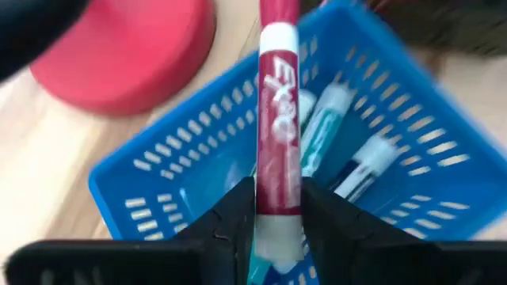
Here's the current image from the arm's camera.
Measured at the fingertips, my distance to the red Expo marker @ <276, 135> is 2.6 cm.
